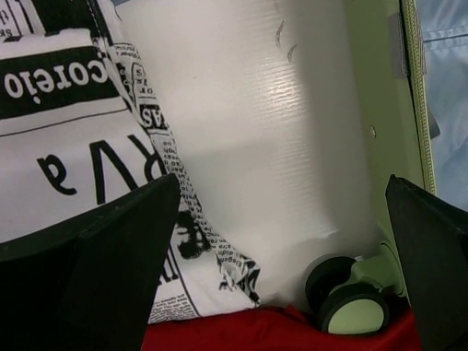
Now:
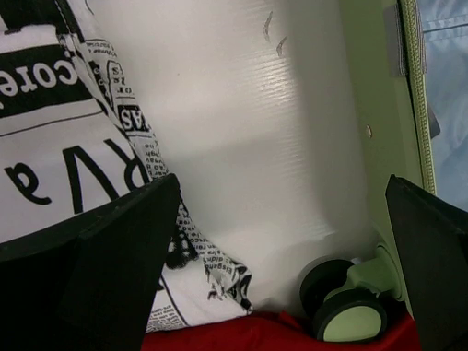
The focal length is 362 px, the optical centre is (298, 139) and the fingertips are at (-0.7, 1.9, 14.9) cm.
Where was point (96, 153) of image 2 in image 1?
[120, 147]
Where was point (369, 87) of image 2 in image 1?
[374, 90]
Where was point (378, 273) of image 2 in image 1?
[380, 269]
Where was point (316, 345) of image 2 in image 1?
[321, 336]
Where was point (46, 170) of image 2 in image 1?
[74, 162]
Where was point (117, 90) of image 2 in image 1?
[139, 91]
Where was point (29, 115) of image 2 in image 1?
[62, 110]
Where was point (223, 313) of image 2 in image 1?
[233, 304]
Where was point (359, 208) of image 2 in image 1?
[363, 208]
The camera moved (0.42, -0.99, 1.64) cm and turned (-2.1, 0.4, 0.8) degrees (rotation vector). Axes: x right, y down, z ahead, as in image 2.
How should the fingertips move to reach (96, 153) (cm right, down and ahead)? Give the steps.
In image 1: (120, 147)
Lens distortion: small
Corrected for the turn = (120, 147) rotated by (2.1, -0.4, -0.8) degrees = (117, 136)
Disparity in x = 117 - 96 = 21 px
Pixels from centre = 117 - 298 = -181 px
Depth = (focal length * move right - pixels from centre * move ahead) / disparity = (362 * 0.42 - (-181) * 1.64) / 21 = (152.04 - (-296.84)) / 21 = 448.88 / 21 = 21.4 cm
Right of the camera = (x - centre x) * depth / focal length = (96 - 298) * 21.4 / 362 = -11.9 cm
Down from the camera = (y - centre y) * depth / focal length = (153 - 139) * 21.4 / 362 = 0.8 cm
From the fingertips = (right, down, depth) - fingertips = (-11.9, 0.8, 21.4) - (-0.7, 1.9, 14.9) = (-11.2, -1.1, 6.5) cm
Would closing now pinch that exact spot? no
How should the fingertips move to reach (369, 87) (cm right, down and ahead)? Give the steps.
In image 1: (374, 90)
Lens distortion: small
Corrected for the turn = (374, 90) rotated by (2.1, -0.4, -0.8) degrees = (371, 75)
Disparity in y = 75 - 87 = -12 px
Pixels from centre = 75 - 139 = -64 px
Depth = (focal length * move down - pixels from centre * move ahead) / disparity = (362 * (-0.99) - (-64) * 1.64) / (-12) = (-358.38 - (-104.96)) / (-12) = -253.42 / (-12) = 21.1 cm
Right of the camera = (x - centre x) * depth / focal length = (369 - 298) * 21.1 / 362 = 4.1 cm
Down from the camera = (y - centre y) * depth / focal length = (87 - 139) * 21.1 / 362 = -3.0 cm
From the fingertips = (right, down, depth) - fingertips = (4.1, -3.0, 21.1) - (-0.7, 1.9, 14.9) = (4.8, -4.9, 6.2) cm
Would closing now pinch that exact spot? no
